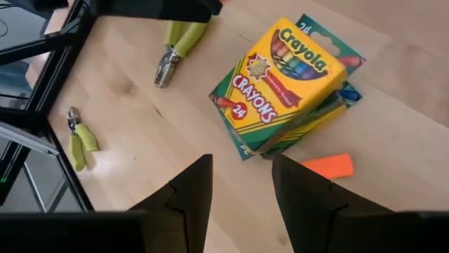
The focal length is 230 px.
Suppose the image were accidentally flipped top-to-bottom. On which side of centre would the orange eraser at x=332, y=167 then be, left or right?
right

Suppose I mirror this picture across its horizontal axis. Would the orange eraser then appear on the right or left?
right

